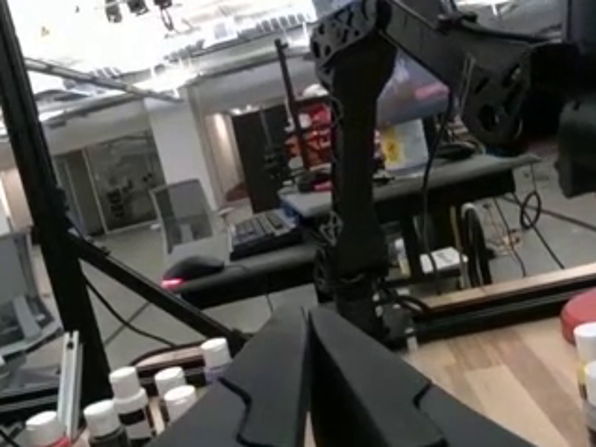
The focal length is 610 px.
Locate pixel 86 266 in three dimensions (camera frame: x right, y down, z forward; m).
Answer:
(-0.289, 0.059, 0.810)

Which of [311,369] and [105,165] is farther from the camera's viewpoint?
[105,165]

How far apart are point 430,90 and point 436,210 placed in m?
0.248

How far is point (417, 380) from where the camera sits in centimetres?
7.7

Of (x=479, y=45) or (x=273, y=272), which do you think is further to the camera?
(x=273, y=272)

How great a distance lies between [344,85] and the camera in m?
0.610

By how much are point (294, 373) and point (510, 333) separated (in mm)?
715

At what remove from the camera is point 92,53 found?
5.113 meters

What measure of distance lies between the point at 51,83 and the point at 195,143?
132.3 centimetres

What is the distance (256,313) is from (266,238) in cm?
21.2

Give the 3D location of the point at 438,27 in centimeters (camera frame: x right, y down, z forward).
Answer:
(10.4, -14.6, 46.4)

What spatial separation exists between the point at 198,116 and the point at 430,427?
5469mm

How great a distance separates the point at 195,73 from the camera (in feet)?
17.432

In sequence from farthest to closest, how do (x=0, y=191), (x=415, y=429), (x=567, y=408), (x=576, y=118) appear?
(x=0, y=191) → (x=567, y=408) → (x=576, y=118) → (x=415, y=429)

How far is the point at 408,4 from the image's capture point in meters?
0.495

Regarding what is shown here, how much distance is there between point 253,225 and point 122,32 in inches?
167.24

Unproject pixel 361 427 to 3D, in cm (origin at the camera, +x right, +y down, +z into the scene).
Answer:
(0.7, 2.4, 7.2)

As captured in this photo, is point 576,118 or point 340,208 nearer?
point 576,118

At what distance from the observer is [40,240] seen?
760 millimetres

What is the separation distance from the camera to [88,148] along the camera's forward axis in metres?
5.133

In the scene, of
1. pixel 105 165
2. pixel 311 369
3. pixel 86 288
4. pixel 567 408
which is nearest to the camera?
pixel 311 369

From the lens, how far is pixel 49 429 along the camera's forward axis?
0.518m

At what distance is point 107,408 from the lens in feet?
1.730
